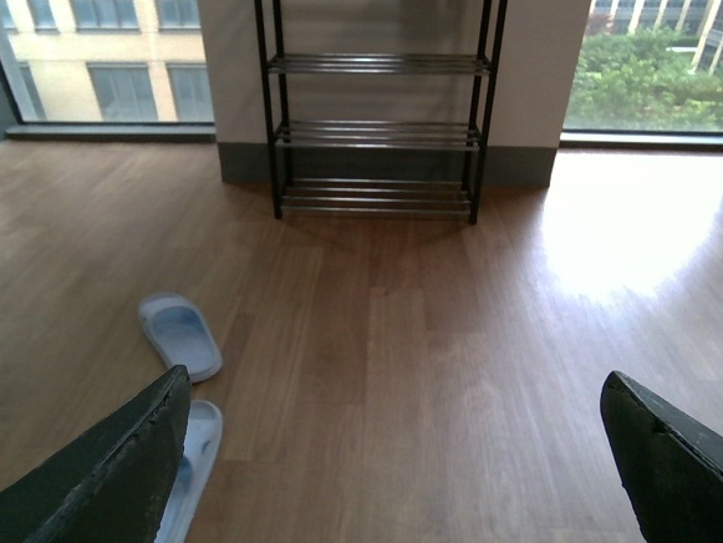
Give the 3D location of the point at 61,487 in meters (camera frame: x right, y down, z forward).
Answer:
(-0.040, 0.029, 0.065)

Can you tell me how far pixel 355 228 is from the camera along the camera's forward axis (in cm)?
126.5

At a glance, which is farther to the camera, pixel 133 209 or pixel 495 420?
pixel 133 209

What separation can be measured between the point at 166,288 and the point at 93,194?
63.5 centimetres

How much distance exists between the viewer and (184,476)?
2.008ft

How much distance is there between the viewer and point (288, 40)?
3.921 ft

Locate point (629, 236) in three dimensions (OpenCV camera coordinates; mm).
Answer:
(657, -87, 1217)

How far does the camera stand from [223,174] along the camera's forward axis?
1.441 metres

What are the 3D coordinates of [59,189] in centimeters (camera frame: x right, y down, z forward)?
(-91.6, -24.7, 148.0)

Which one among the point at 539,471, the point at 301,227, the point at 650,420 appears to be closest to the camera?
the point at 650,420

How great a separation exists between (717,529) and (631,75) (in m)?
1.885

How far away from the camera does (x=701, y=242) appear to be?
3.901ft

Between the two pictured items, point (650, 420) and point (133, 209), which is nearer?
point (650, 420)

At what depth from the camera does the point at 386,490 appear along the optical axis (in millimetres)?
639

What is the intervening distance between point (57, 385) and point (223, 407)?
283 millimetres

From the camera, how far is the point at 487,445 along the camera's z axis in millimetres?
696

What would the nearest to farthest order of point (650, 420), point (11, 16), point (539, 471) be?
1. point (650, 420)
2. point (539, 471)
3. point (11, 16)

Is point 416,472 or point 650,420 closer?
point 650,420

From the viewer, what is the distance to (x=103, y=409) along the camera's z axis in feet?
2.452

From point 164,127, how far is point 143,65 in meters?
0.211

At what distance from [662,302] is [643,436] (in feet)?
3.438

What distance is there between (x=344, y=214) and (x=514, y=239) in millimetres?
444

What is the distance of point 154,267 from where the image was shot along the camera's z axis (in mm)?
1088
